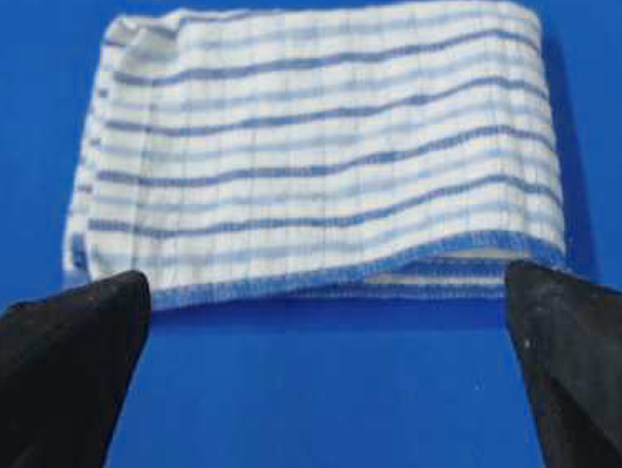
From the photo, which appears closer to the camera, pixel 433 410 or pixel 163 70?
pixel 433 410

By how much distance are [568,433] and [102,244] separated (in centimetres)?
25.8

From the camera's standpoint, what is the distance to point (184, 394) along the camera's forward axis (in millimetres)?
345

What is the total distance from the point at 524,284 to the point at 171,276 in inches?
9.07

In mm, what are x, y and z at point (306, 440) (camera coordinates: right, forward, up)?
(-2, 330, -63)

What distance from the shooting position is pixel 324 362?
1.140 feet

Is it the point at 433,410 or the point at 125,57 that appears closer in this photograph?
the point at 433,410

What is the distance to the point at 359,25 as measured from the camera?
427 mm

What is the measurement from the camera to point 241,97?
419mm

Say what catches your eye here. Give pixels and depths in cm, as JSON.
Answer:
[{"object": "towel", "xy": [324, 150], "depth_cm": 39.8}]

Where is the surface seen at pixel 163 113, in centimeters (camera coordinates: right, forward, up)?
(-5.7, 41.7, 4.6)

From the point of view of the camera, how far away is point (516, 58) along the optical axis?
404 millimetres

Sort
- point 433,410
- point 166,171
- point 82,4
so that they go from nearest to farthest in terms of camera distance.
point 433,410 < point 166,171 < point 82,4

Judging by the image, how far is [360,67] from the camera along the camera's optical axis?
418 mm

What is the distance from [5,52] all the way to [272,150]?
5.37 inches

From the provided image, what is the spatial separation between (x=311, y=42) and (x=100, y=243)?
0.394 ft

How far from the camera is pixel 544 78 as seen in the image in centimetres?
41.3

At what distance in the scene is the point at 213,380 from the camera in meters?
0.35
